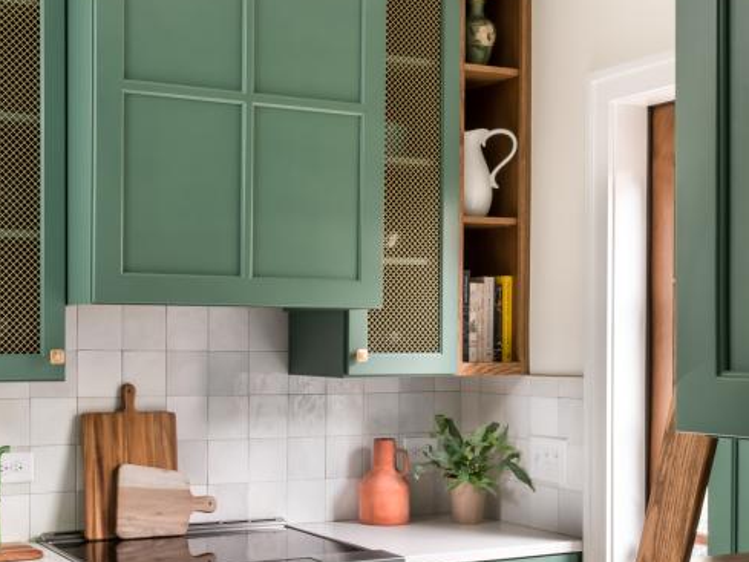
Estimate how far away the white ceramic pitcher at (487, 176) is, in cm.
352.7
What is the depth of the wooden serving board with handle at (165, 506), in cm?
319.1
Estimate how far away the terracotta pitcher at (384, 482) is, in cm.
354.3
